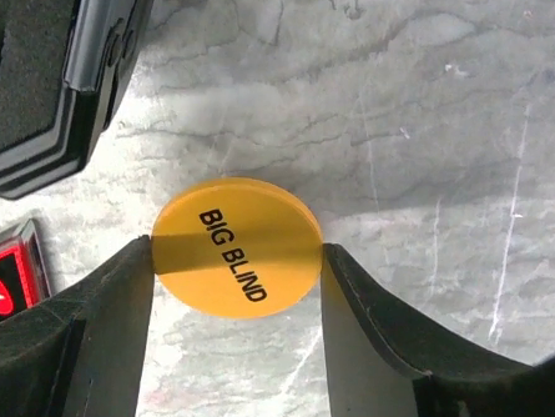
### Q: distance between the spot at (127, 322) and the spot at (515, 277)? In metres, please. Round it. Digits only.
0.13

### Tell me how far into the scene the spot at (210, 322) sits, measured from the camera. In metres, please. Round it. Digits only.
0.19

### What depth would a depth sensor at the camera report for the spot at (460, 202)? In metres, please. Round it. Digits only.
0.17

### If you measured from the camera, would the spot at (289, 405) or the spot at (76, 132) be closer?
spot at (76, 132)

### Calculate the distance from the spot at (289, 405) to the spot at (384, 254). In metres, please. Round it. Digits only.
0.08

### closest to cam between the spot at (127, 322) and the spot at (515, 277)?
spot at (127, 322)

### Estimate the distance from the camera to the spot at (384, 254). In metres, please. Round it. Digits only.
0.18

